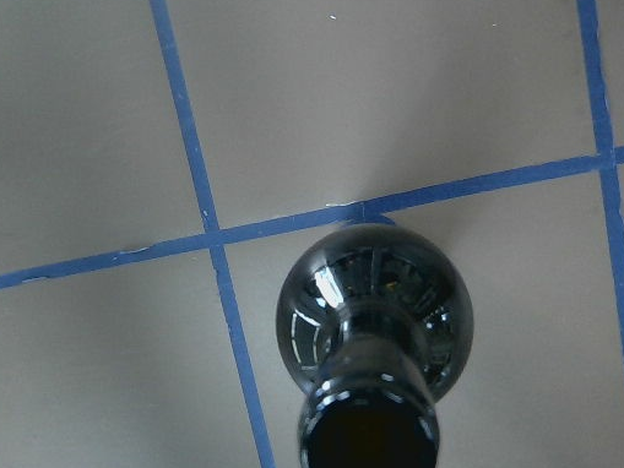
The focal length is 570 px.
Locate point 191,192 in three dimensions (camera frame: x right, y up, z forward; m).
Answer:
(-0.077, 0.026, 0.366)

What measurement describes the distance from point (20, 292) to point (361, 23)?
0.953 feet

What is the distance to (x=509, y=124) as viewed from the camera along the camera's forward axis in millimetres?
329

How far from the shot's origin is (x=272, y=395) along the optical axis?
37.8cm

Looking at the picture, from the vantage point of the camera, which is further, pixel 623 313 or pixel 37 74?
pixel 37 74

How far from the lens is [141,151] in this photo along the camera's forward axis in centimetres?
36.8

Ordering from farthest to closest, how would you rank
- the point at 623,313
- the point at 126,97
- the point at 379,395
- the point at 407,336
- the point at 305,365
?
the point at 126,97 → the point at 623,313 → the point at 305,365 → the point at 407,336 → the point at 379,395

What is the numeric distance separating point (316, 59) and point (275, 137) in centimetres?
5.3

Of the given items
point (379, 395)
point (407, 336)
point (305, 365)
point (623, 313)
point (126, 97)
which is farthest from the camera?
point (126, 97)

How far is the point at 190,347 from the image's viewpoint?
383 millimetres

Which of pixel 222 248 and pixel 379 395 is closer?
pixel 379 395

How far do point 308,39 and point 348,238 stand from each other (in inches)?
6.12

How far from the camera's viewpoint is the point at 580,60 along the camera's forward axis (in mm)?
318

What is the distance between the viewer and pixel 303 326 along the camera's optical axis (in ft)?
0.718

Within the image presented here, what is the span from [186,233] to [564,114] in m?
0.241

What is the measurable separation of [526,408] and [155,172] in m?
0.281

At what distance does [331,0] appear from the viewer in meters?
0.335

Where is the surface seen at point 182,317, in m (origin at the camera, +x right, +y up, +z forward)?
(-0.087, -0.056, 0.380)

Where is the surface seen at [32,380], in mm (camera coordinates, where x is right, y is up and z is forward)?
(-200, -105, 406)

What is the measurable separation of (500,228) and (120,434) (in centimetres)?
29.6

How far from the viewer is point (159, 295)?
1.249ft

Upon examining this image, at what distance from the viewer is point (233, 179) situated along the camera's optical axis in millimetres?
360

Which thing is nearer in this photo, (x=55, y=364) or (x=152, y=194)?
(x=152, y=194)
